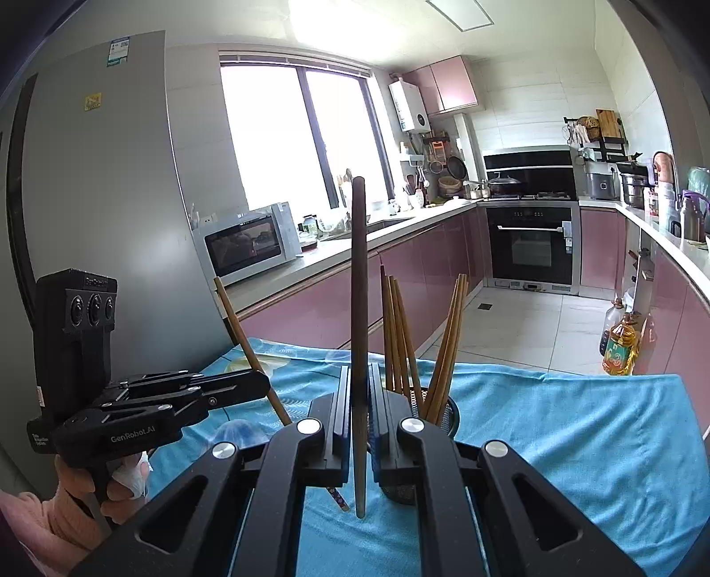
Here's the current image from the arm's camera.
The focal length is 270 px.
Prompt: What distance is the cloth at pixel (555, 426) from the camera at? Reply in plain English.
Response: The cloth at pixel (555, 426) appears at a camera distance of 242 mm.

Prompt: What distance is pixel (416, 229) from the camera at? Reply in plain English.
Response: Pixel (416, 229) appears at a camera distance of 1444 mm.

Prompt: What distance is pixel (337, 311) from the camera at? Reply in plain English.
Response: Pixel (337, 311) appears at a camera distance of 1100 mm.

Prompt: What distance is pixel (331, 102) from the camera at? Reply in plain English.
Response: Pixel (331, 102) appears at a camera distance of 1773 mm.

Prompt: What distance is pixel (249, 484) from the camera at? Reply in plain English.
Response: Pixel (249, 484) appears at a camera distance of 64 mm.

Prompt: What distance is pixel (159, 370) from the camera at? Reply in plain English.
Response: Pixel (159, 370) appears at a camera distance of 535 mm.

